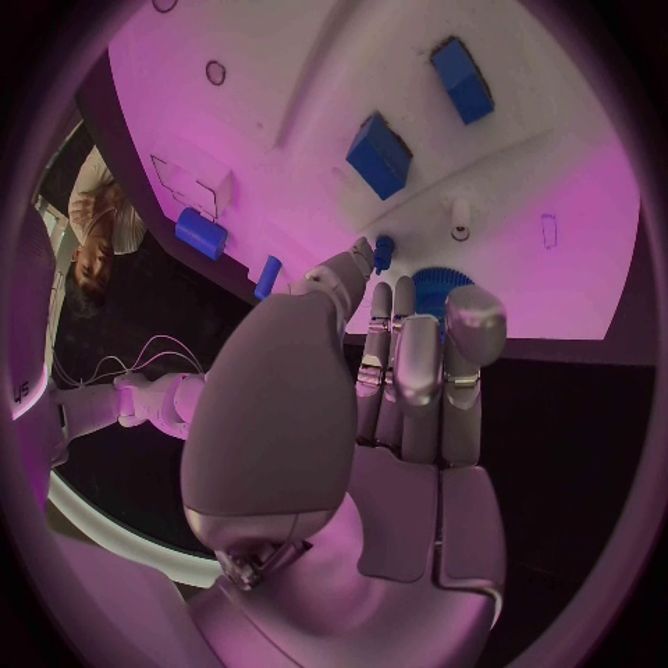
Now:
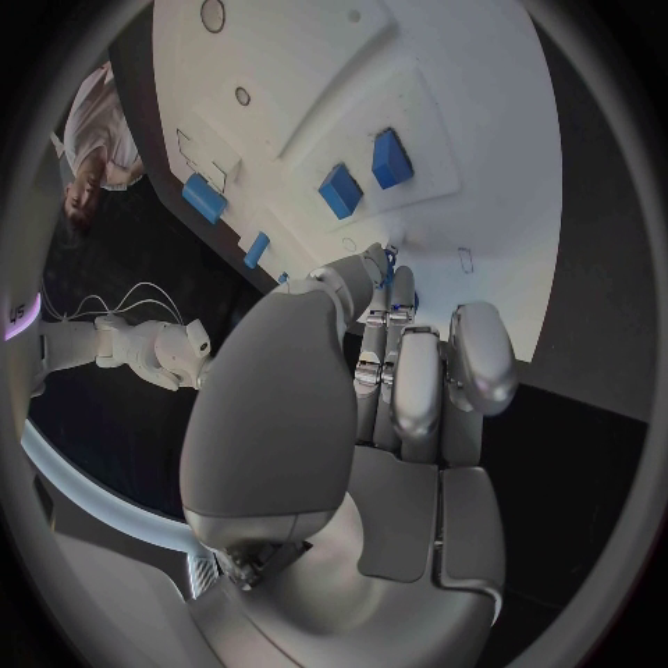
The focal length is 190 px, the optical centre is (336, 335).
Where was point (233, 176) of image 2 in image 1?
[225, 195]
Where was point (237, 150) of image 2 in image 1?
[223, 160]
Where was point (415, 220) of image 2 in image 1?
[485, 186]
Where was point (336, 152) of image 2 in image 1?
[363, 100]
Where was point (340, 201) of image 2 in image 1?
[387, 167]
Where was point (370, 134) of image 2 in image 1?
[422, 51]
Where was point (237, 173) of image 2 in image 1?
[230, 191]
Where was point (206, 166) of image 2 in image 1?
[193, 192]
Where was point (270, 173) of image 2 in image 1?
[270, 174]
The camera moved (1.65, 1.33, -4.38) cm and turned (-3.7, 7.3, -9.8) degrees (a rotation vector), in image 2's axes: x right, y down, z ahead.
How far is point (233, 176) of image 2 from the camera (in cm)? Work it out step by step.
Same point in image 1: (225, 195)
Lens distortion: too large to triangulate
Estimated depth ≈ 14.5 cm
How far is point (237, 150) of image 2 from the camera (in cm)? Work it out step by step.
Same point in image 1: (223, 160)
Lens distortion: too large to triangulate
Estimated depth ≈ 12.7 cm
